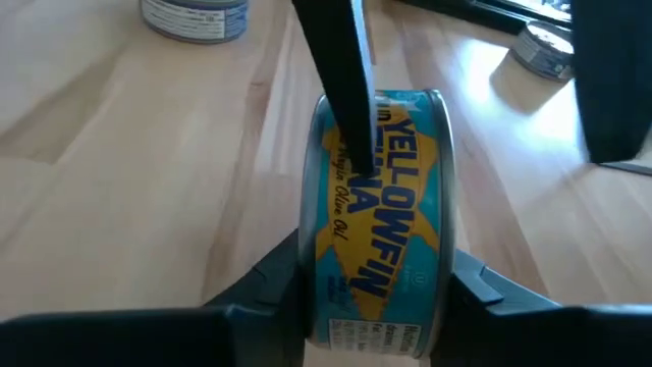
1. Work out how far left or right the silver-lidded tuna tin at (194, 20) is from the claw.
4.5in to the left
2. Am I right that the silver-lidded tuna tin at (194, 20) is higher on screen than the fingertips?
yes
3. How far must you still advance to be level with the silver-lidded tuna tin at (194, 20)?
approx. 6.8in
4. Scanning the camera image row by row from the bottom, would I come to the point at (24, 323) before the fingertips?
yes
